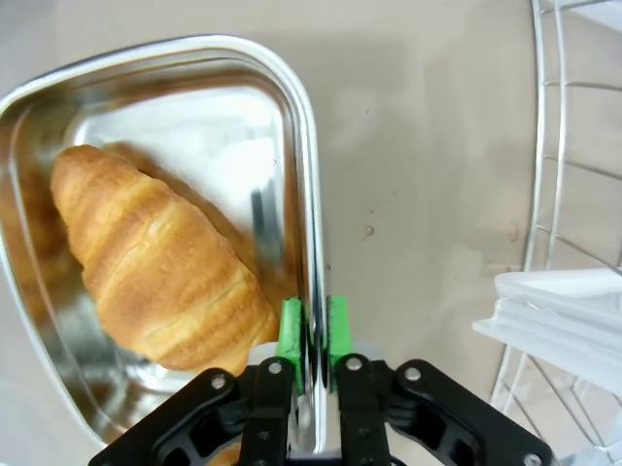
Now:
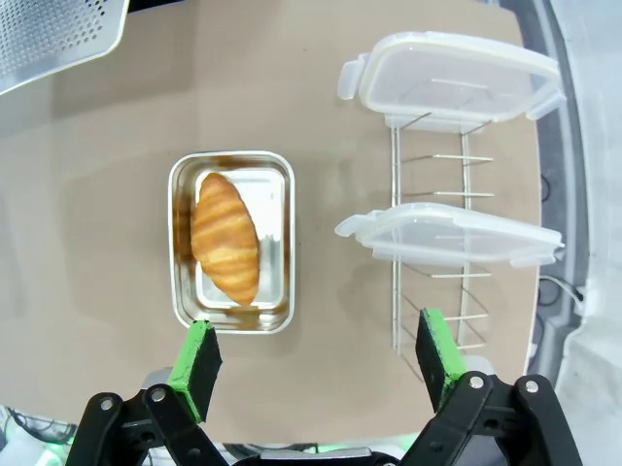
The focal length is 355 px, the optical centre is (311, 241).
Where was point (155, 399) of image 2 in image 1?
on the gripper
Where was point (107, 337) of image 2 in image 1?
[32, 404]
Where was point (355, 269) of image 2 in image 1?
[447, 309]
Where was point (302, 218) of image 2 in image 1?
[335, 210]
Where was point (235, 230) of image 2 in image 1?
[157, 280]
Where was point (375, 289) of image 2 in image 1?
[478, 338]
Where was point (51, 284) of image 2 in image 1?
out of view
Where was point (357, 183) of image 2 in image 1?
[467, 119]
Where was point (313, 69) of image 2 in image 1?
out of view
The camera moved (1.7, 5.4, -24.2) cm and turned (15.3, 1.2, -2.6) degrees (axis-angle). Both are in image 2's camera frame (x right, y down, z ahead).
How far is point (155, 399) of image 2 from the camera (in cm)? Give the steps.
Same point in image 1: it moves with the camera, so can't triangulate
Depth ≈ 8.7 cm
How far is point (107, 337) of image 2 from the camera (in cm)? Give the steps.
Same point in image 1: (32, 404)
Lens distortion: too large to triangulate
Depth ≈ 40.8 cm
